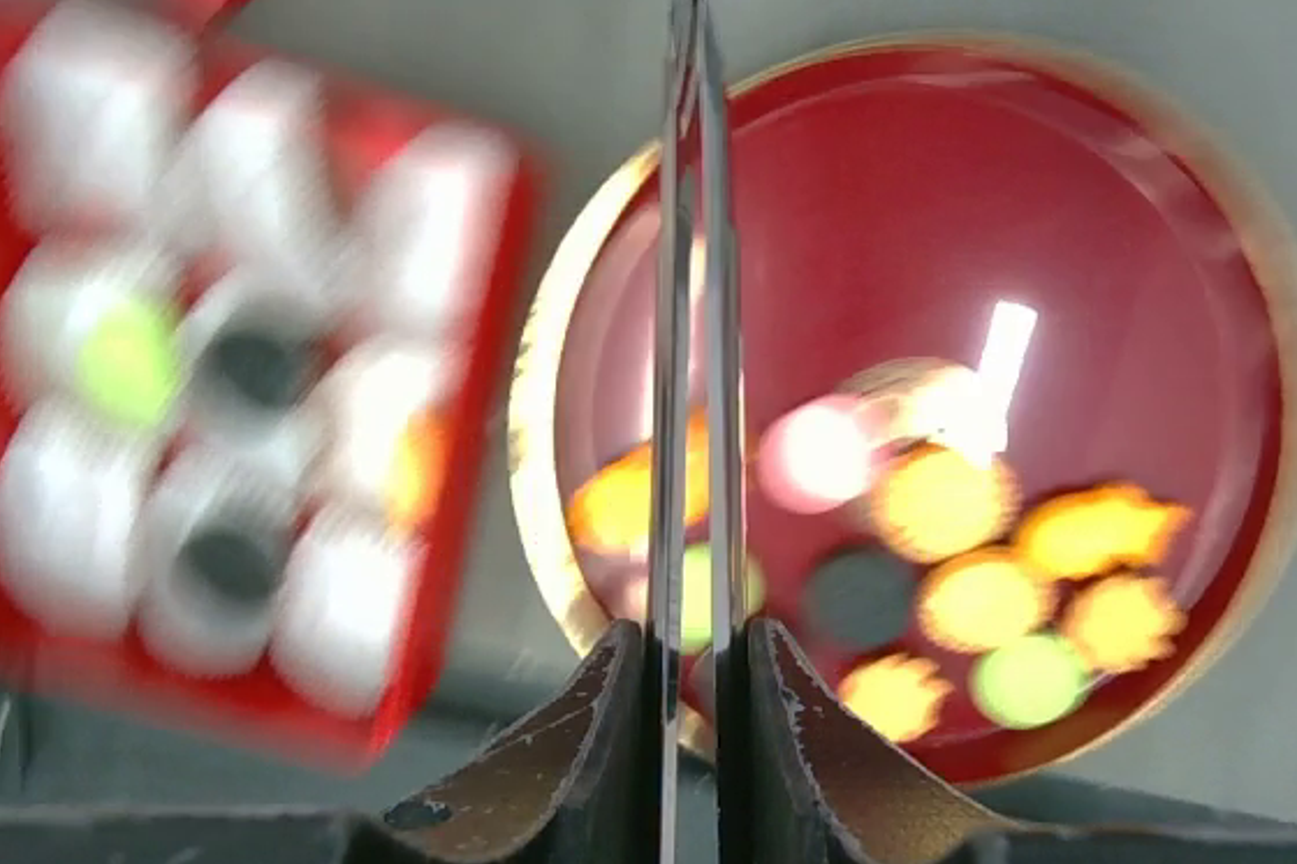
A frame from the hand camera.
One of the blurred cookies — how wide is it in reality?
It's about 2.3 in across.
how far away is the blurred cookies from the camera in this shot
The camera is 14.5 in from the blurred cookies.
